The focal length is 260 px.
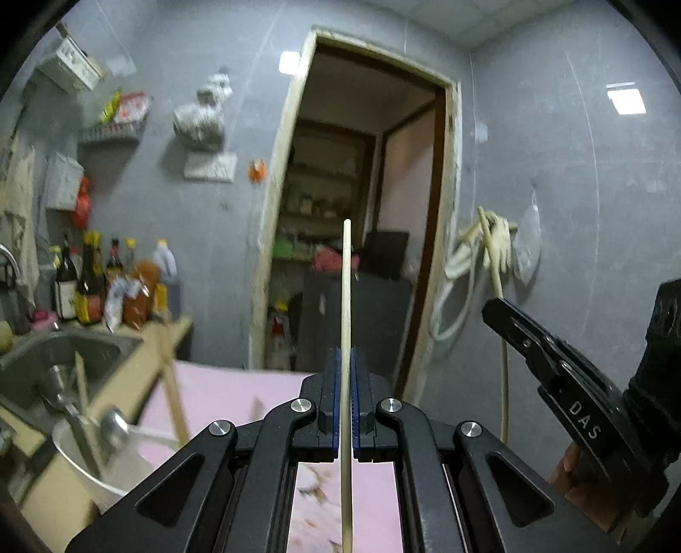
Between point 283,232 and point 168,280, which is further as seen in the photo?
point 283,232

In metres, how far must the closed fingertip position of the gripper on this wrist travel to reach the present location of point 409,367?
1.099

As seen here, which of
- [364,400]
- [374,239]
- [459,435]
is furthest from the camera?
[374,239]

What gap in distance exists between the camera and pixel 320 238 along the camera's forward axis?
207.7 centimetres

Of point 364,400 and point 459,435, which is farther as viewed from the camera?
point 364,400

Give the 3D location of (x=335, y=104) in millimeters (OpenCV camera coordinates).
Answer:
(-55, -1507, 1784)

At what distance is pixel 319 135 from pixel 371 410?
230.4 centimetres

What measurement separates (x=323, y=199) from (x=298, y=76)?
1370mm

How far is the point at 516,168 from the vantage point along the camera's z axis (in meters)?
0.747

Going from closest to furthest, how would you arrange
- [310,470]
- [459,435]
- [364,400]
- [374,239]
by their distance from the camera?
[459,435]
[364,400]
[310,470]
[374,239]

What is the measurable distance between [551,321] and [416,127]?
4.773 ft

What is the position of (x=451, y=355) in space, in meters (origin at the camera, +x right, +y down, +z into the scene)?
(0.480, 0.300, 1.042)

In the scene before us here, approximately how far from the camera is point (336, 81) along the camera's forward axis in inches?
60.20

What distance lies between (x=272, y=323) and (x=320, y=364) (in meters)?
0.628

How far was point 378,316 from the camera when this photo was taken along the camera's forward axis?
4.491ft

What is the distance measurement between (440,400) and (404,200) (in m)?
1.222

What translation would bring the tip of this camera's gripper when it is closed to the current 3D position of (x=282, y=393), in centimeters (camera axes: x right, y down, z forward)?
(-11.1, 16.4, 32.0)

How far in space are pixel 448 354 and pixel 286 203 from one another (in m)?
1.598

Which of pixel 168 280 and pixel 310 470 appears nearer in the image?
pixel 310 470

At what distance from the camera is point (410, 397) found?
111.6 centimetres

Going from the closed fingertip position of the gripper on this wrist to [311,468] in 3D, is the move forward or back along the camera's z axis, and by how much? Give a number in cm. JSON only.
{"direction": "forward", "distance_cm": 15.5}

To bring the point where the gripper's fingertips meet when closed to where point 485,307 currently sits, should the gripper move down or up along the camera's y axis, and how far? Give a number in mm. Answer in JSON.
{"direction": "up", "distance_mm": 22}

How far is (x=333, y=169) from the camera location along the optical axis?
204.3cm

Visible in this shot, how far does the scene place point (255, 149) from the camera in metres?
0.718

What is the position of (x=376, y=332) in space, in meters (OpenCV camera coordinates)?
(0.184, 0.245, 1.383)

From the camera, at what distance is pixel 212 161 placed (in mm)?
674

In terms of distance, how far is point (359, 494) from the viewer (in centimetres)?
24.7
